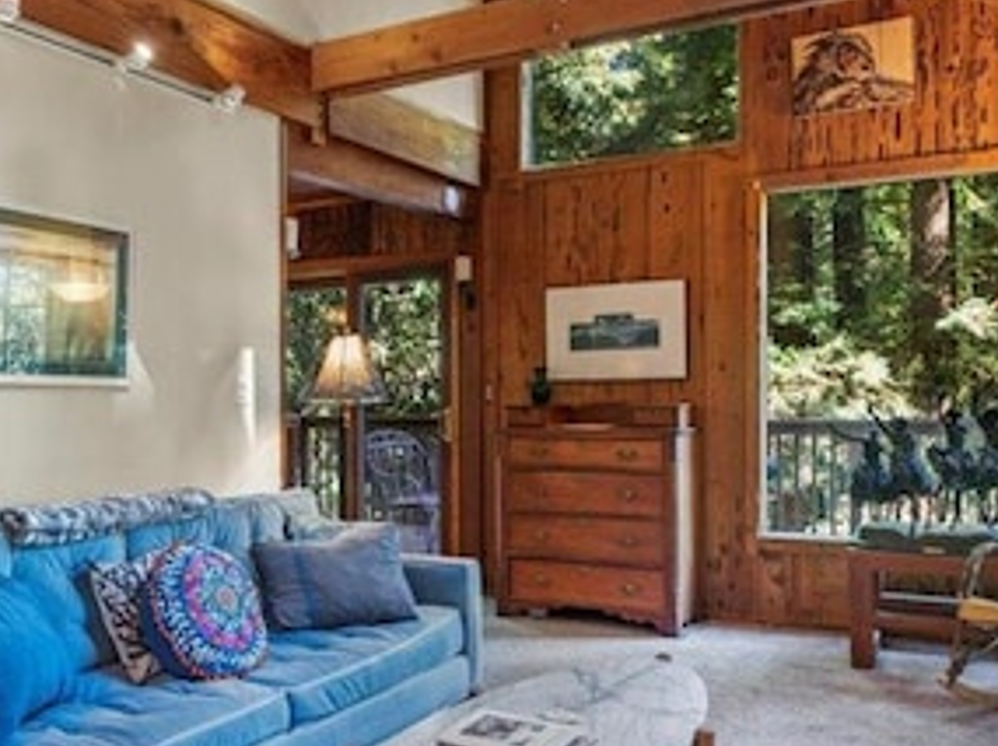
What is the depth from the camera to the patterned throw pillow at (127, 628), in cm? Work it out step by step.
Edge pixels: (122, 559), (134, 683)
Real size across the line of sight: about 37.0 cm
Apparent size = sqrt((134 - 122)^2 + (683 - 559)^2) = 125 px
Focal length: about 1030 px
Depth = focal length * real size / apparent size = 1030 * 37.0 / 125 = 304.9 cm
